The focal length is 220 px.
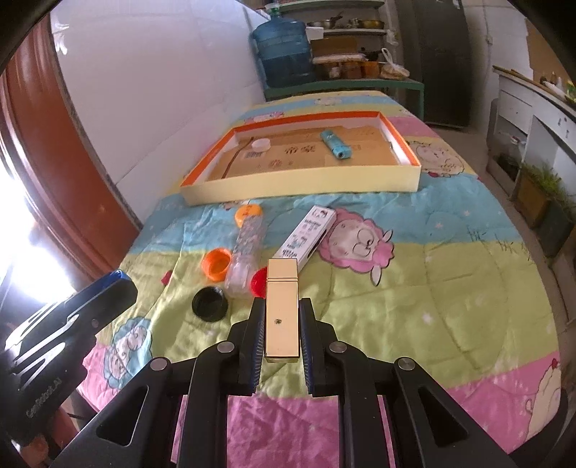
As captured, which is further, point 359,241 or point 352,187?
point 352,187

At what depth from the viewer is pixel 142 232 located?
0.927ft

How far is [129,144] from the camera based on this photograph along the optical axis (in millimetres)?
262

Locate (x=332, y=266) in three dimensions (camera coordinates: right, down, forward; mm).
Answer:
(39, 17, 177)

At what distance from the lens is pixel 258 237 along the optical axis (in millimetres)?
198

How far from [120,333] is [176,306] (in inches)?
3.11

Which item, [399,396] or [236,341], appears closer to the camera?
[399,396]

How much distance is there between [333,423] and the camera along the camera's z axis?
10.0cm

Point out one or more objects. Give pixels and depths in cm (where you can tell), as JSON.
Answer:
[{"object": "shiny gold bar", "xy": [282, 310], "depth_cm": 11.1}, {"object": "cream tray", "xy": [306, 184], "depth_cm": 23.6}, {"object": "teal tube", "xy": [335, 144], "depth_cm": 29.0}, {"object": "quilt", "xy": [414, 288], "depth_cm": 14.6}, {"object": "white printed box", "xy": [310, 238], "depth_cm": 18.9}, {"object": "clear bottle", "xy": [246, 257]}]

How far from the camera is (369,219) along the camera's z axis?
0.202 meters

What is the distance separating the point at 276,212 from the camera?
236 mm

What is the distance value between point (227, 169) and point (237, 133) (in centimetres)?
14.5

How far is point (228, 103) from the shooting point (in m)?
0.575

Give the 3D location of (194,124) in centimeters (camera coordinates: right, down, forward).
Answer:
(-20.5, -27.8, 42.1)

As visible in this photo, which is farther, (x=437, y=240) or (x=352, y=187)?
(x=352, y=187)

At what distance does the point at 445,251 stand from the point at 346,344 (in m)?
0.146

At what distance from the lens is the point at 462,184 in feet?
0.687

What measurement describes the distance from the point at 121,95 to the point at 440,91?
2.244 m
